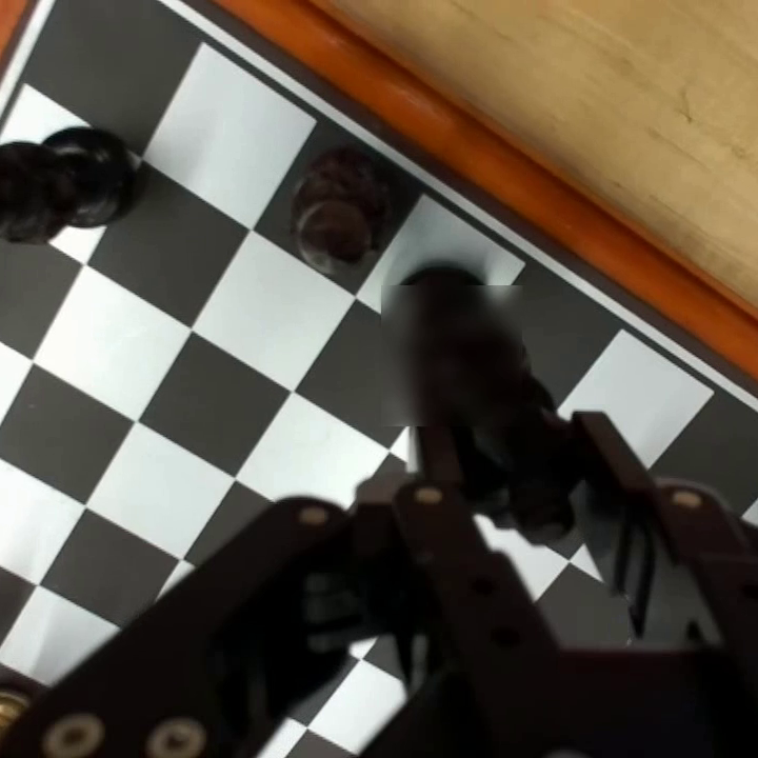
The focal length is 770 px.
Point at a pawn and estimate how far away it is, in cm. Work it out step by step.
Pixel: (54, 185)
Edges: (20, 142), (45, 242)
Apparent size = sqrt((45 - 20)^2 + (242 - 142)^2) = 103 px
Real size ≈ 2.5 cm
Distance from the camera = focal length * real size / apparent size = 770 * 2.5 / 103 = 18.7 cm
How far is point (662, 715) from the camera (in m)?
0.084
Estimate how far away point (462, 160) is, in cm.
24.1
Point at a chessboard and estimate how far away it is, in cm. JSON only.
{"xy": [115, 385], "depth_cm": 26.3}
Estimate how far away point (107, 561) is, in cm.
28.5
